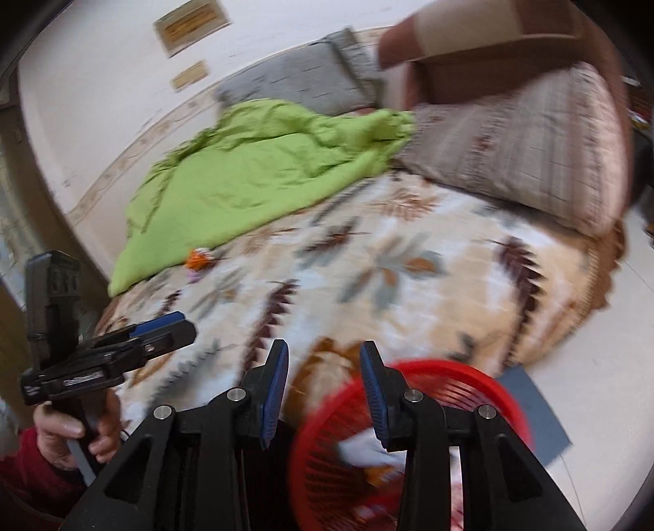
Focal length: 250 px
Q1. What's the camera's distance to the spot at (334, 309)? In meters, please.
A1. Depth: 0.331 m.

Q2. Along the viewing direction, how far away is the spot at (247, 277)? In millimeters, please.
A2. I'd estimate 496 mm.

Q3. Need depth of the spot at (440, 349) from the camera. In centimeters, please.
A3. It's about 24.3 cm away.

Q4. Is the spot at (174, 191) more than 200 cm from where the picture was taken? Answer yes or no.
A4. no

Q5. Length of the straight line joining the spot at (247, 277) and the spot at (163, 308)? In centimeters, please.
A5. That's roughly 28.3 cm.

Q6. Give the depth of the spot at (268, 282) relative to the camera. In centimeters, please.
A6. The depth is 45.3 cm.

